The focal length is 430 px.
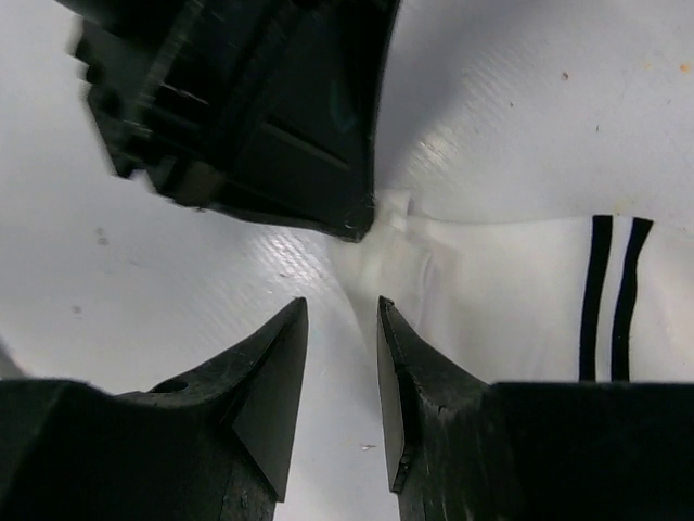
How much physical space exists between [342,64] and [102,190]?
0.516ft

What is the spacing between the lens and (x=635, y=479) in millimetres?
30

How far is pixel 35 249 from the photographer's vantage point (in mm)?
220

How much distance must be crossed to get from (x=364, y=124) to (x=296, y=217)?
35mm

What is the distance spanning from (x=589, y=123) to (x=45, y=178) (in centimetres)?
25.8

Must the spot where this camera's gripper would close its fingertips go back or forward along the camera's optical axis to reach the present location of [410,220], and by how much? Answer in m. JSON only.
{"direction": "forward", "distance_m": 0.037}

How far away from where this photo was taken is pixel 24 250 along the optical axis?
0.724 feet

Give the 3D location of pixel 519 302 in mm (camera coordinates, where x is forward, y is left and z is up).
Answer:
(180, -69, -19)

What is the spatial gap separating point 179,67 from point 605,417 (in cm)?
7.5

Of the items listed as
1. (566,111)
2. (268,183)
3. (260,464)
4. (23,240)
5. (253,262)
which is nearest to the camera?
(260,464)

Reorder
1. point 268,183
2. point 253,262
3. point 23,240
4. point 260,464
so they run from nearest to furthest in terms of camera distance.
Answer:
point 260,464, point 268,183, point 253,262, point 23,240

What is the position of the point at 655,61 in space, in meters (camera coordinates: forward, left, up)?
(0.166, -0.118, 0.077)

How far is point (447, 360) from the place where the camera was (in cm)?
9.4

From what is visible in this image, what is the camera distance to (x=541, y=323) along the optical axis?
179mm

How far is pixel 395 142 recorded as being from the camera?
0.185 metres

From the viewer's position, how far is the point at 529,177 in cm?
17.7

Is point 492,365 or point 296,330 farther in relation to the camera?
point 492,365

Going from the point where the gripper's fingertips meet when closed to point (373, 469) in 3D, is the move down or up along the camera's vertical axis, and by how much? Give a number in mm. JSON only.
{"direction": "down", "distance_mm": 79}

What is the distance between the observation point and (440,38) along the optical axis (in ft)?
0.587

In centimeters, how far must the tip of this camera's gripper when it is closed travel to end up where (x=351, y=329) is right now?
4.6

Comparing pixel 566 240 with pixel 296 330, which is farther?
pixel 566 240

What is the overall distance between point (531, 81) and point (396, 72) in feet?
0.184

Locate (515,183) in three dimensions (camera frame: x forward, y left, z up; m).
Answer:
(0.178, -0.067, 0.031)

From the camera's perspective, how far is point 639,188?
0.170 metres

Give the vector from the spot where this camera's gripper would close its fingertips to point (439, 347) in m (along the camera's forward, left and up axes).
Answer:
(0.038, -0.042, -0.021)

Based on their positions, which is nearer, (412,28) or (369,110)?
(369,110)

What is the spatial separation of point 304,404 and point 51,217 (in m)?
0.160
